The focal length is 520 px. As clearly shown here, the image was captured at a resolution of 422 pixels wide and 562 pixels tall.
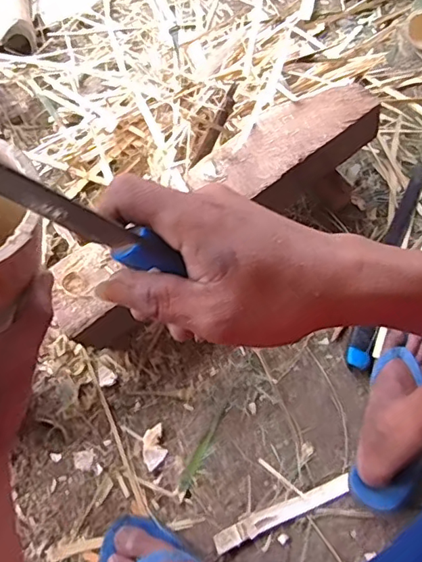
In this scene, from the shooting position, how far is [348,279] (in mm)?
249

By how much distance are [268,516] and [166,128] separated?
62.3cm

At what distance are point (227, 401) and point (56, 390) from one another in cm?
26.1

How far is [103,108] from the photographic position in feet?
3.079

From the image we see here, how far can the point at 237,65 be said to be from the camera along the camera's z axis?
0.977 meters

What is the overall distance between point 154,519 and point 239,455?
0.137 meters

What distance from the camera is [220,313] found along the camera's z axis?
0.798 feet

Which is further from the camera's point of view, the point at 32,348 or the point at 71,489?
the point at 71,489

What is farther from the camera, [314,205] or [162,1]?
[162,1]

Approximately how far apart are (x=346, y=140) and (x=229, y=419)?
472 millimetres

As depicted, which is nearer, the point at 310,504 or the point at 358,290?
the point at 358,290

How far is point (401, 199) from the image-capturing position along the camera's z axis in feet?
2.947

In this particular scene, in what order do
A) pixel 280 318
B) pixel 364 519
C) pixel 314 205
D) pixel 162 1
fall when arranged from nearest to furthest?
pixel 280 318
pixel 364 519
pixel 314 205
pixel 162 1

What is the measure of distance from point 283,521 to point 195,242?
64.1 centimetres

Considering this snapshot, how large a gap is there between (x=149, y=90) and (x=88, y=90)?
15.1 centimetres

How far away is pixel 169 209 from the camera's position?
244 mm

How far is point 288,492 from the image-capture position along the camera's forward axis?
2.586 feet

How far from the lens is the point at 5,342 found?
0.347 metres

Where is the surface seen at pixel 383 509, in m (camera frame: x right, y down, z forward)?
(0.228, 0.288, 0.743)

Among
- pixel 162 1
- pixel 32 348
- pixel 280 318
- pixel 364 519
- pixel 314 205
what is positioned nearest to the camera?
pixel 280 318

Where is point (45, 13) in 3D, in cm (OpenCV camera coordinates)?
(-40.1, -64.4, 116.3)

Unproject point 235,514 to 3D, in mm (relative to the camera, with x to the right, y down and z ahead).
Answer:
(36, 305, 787)

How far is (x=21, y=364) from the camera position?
0.350 meters
